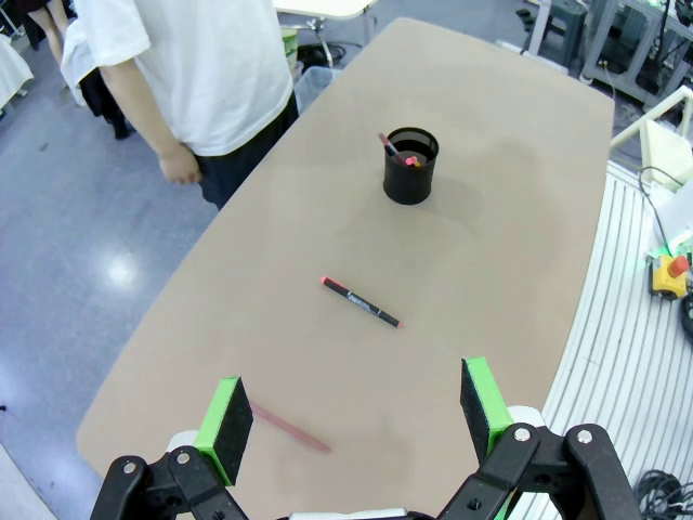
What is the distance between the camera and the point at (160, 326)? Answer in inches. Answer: The camera is 22.6 inches from the point at (160, 326).
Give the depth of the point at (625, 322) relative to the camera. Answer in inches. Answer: I'd estimate 26.3 inches.
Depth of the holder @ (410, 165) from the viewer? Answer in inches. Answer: I'd estimate 21.8 inches.
